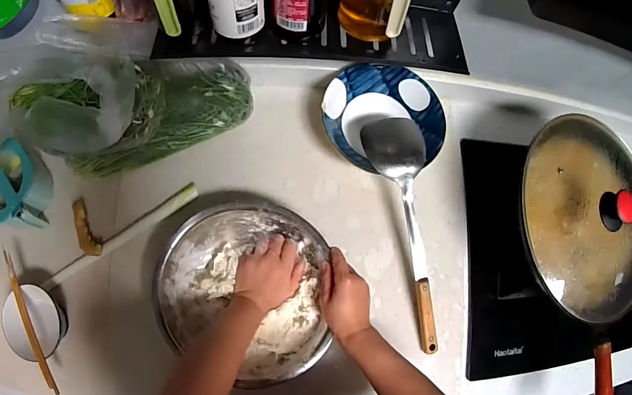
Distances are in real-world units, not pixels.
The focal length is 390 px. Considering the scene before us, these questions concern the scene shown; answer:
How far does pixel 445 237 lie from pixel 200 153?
0.439 meters

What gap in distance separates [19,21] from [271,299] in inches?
26.43

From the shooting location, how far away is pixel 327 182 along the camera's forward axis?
0.654m

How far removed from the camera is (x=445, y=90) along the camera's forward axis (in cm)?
68.8

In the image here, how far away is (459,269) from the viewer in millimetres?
632

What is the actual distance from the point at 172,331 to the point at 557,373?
71.2cm

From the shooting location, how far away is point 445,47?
0.472 meters

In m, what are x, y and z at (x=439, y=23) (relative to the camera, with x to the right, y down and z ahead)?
(0.176, -0.240, 0.483)

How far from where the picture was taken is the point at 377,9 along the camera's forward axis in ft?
1.400

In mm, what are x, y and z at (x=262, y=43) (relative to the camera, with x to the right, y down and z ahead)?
(-64, -193, 460)

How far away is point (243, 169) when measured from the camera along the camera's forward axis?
0.640 m

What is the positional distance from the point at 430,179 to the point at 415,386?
376 mm

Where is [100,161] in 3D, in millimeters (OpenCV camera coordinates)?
(-362, -62, 585)

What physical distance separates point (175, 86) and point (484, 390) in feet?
2.432

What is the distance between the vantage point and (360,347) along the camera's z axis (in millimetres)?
474

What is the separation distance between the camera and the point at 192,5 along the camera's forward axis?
406 millimetres

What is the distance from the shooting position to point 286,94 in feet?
2.184

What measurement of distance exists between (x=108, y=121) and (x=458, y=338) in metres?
0.625
